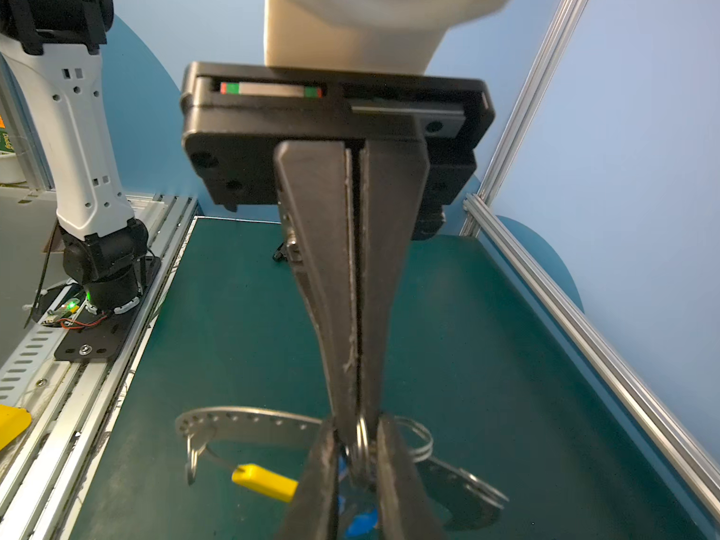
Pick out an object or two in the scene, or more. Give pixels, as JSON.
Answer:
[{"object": "keyring", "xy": [239, 420]}, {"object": "small wire ring", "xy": [362, 443]}, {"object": "keys", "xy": [359, 524]}]

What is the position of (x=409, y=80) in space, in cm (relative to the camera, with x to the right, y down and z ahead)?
(1.5, -5.6, 9.6)

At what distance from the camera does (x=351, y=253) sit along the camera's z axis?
0.09 metres

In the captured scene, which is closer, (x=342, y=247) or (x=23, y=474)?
(x=342, y=247)

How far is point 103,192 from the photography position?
35.9cm

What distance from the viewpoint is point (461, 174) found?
117mm

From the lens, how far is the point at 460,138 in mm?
113

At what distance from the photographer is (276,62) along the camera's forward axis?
3.56 inches

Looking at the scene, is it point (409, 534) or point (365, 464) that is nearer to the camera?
point (409, 534)

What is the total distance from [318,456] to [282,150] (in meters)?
0.07

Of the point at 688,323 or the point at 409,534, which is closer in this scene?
the point at 409,534

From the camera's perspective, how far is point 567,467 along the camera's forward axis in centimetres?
46.1

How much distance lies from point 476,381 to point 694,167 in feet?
1.37

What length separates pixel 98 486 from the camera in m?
0.33

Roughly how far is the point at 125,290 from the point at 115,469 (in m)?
0.22

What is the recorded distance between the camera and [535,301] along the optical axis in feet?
2.30

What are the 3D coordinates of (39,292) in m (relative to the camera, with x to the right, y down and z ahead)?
(-0.480, 0.031, 0.464)

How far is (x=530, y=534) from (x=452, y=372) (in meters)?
0.20
